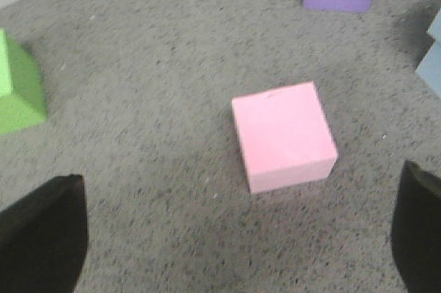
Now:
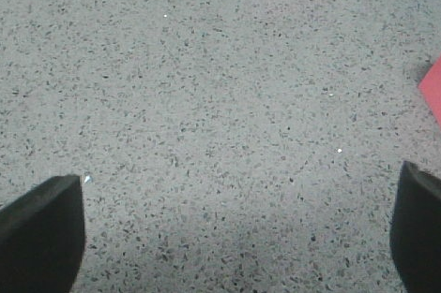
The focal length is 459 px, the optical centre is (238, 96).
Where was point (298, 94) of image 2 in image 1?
out of view
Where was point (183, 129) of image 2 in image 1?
out of view
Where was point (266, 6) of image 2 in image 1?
[274, 251]
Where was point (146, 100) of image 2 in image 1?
out of view
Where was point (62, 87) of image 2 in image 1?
out of view
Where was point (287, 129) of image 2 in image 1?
out of view
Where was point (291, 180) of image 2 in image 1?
out of view
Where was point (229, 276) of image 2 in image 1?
out of view
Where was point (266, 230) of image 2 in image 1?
out of view
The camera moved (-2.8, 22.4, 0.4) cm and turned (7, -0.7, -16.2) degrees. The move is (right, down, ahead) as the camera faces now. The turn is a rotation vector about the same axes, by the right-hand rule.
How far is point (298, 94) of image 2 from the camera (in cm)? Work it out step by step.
Match in image 1: out of view, so can't triangulate
Depth ≈ 28.7 cm
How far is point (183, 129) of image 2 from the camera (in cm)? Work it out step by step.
Match in image 1: out of view, so can't triangulate
Depth ≈ 26.8 cm
